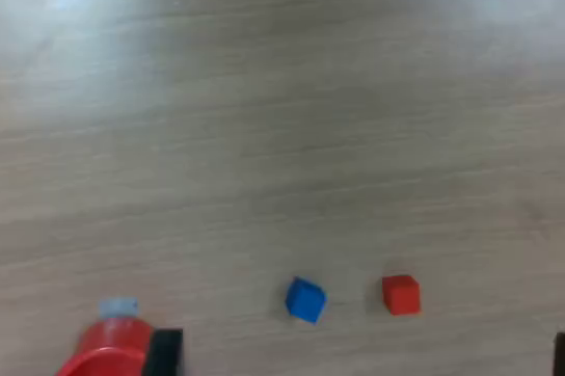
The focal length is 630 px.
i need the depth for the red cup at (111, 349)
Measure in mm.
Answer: about 486 mm
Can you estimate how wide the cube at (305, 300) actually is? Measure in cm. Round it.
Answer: about 3 cm
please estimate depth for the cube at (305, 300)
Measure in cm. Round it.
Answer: about 54 cm
